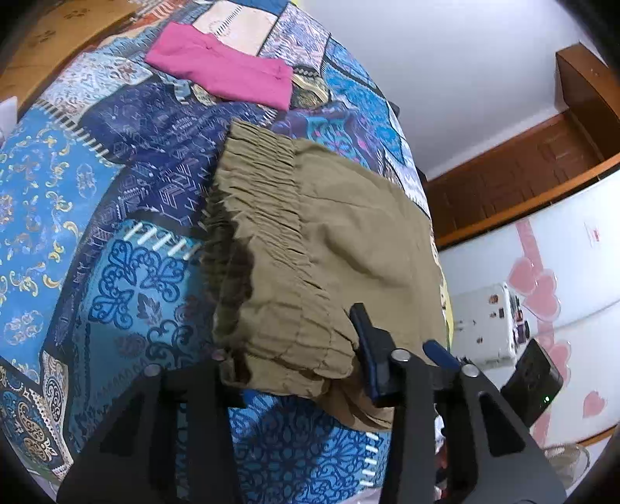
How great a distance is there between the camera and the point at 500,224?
1080 mm

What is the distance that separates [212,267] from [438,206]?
2367 millimetres

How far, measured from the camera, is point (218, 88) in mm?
272

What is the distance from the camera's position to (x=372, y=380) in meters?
0.072

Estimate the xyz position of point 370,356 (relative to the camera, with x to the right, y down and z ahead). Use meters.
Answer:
(0.022, 0.041, 0.083)

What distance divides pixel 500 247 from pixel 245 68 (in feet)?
4.833

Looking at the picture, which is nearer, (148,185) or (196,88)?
(148,185)

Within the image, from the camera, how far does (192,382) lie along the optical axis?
6.3 centimetres

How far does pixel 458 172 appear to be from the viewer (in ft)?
6.346

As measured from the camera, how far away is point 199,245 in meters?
0.132

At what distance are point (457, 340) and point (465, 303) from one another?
0.592 feet

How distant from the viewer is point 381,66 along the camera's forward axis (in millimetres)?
1167

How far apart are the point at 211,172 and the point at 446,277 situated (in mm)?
1532

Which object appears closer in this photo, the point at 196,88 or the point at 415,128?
the point at 196,88

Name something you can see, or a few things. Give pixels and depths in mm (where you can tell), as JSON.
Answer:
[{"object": "elastic waistband", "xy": [264, 202]}, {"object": "folded pink garment", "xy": [221, 74], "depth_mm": 277}, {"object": "patchwork bedspread", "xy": [78, 217]}]

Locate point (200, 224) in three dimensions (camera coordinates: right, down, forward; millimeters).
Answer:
(-69, -16, 138)

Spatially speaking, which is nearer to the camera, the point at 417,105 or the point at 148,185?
the point at 148,185

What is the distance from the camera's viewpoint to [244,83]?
29.8 centimetres
